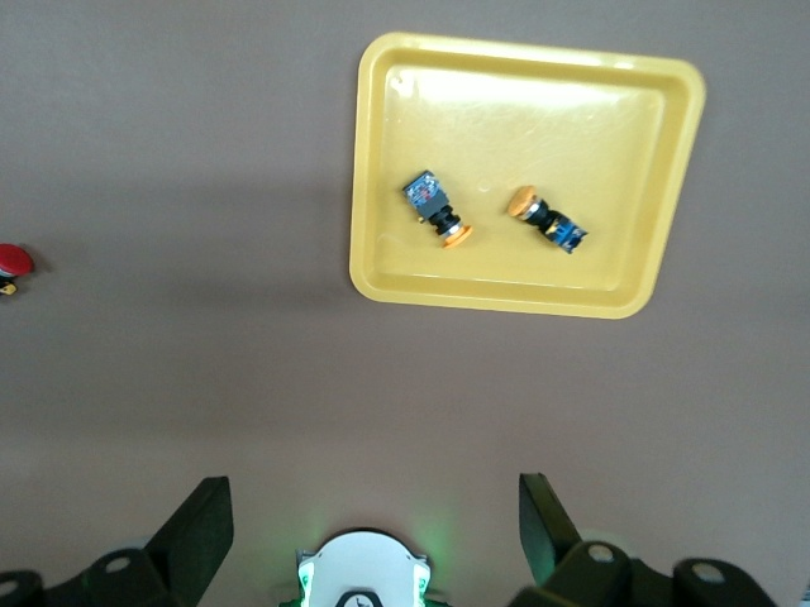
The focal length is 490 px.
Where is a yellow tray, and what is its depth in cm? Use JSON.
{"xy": [589, 127], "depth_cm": 49.7}
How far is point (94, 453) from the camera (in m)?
0.63
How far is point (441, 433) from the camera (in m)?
0.62
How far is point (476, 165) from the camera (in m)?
0.51
